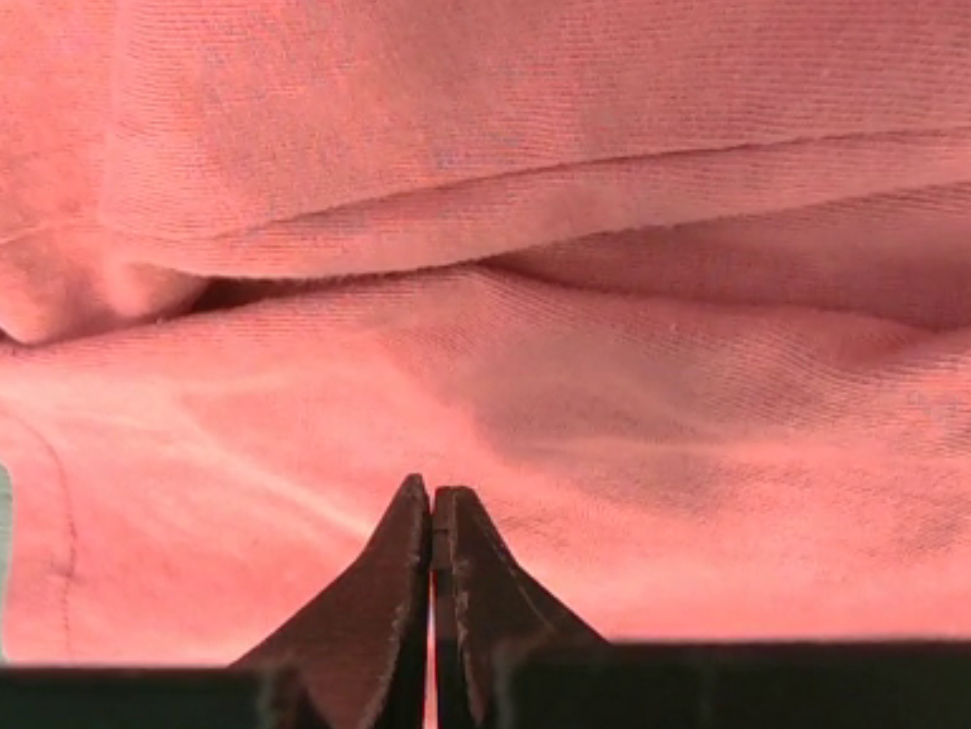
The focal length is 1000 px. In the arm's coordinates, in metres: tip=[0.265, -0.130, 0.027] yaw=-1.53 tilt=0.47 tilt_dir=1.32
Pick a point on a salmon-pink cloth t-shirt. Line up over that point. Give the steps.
Salmon-pink cloth t-shirt: at (729, 165)
Where the gripper would land: (474, 444)
Offset right in the image ≈ 0.030 m
Offset up in the image ≈ 0.060 m
Image right, in the arm's axes = (cos(yaw), sin(yaw)) = (cos(-1.53), sin(-1.53)) = (0.041, -0.999)
Image up, in the arm's axes = (-sin(yaw), cos(yaw)) = (0.999, 0.041)
Move = offset right · image right + offset up · image up = 0.030 · (0.041, -0.999) + 0.060 · (0.999, 0.041) = (0.061, -0.028) m
Goal = tip + move = (0.265, -0.130) + (0.061, -0.028) = (0.326, -0.158) m
Length of the move = √(0.061² + (-0.028)²) = 0.067 m
Lined up before moving (within 0.02 m)? 0.067 ≥ 0.02, so no
